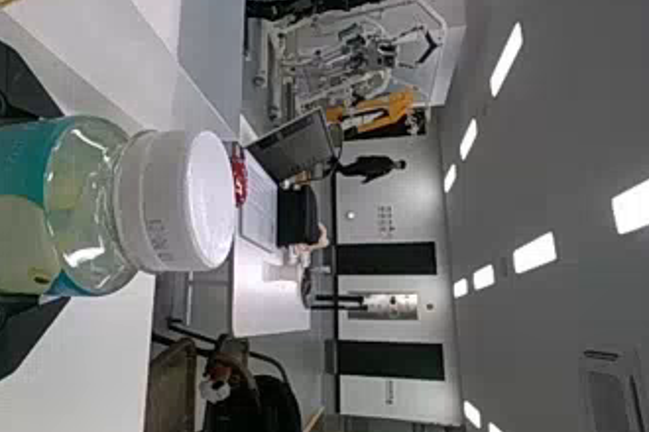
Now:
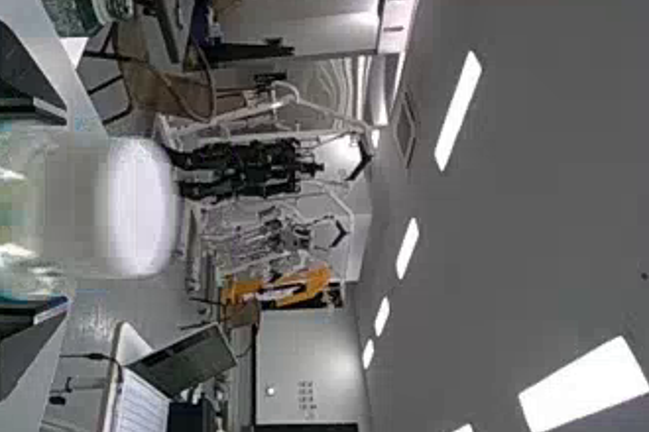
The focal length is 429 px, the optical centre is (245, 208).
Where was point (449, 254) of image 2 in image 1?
[556, 61]
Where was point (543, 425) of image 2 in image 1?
[632, 225]
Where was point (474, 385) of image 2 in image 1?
[563, 196]
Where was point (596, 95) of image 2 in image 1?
out of view
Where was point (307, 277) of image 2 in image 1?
[390, 102]
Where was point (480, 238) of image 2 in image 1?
[600, 36]
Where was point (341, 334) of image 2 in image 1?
[423, 159]
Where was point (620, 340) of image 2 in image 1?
out of view
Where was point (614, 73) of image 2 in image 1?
out of view
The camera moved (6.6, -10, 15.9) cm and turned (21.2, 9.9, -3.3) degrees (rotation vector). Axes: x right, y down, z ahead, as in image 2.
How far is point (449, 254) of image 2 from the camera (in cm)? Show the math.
In image 1: (556, 61)
Lens distortion: small
With the camera's turn undone = (556, 61) rotated by (-21.2, -9.9, 3.3) degrees = (446, 245)
Parallax in y = 245 - 254 = -9 px, too small to triangulate
Depth by eye: about 421.9 cm
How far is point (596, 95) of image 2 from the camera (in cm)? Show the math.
In image 1: out of view, so can't triangulate
Depth by eye: about 226.8 cm
